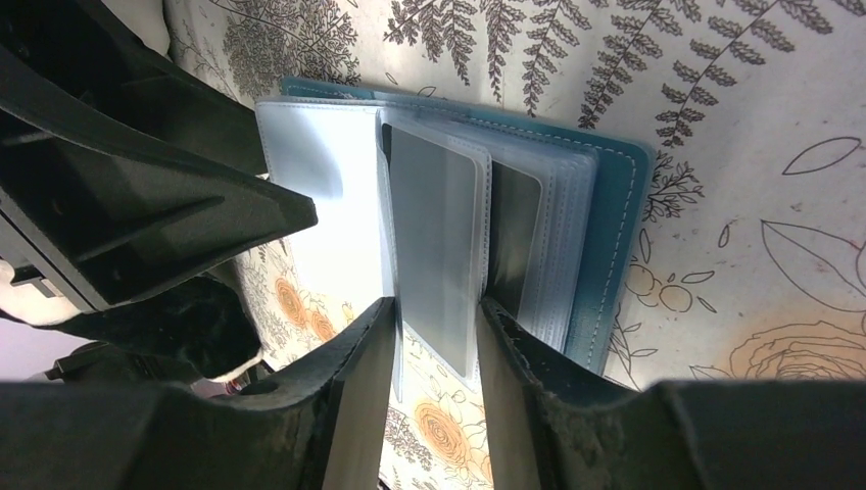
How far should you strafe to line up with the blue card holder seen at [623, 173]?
4.9 cm to the right
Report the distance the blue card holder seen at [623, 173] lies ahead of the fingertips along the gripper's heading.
0.8 cm
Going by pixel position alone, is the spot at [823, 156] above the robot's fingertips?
yes
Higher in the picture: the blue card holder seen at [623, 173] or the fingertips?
the blue card holder seen at [623, 173]
